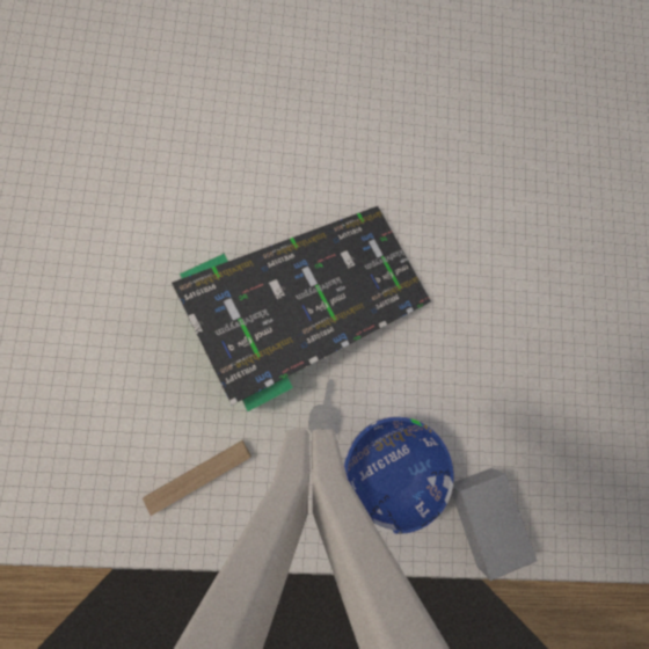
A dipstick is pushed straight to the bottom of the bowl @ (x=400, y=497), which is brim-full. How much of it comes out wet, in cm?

3.0

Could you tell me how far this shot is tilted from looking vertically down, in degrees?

10

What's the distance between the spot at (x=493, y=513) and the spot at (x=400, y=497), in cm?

7.5

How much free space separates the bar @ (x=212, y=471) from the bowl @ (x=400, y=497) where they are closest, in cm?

7.8

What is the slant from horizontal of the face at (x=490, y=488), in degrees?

1

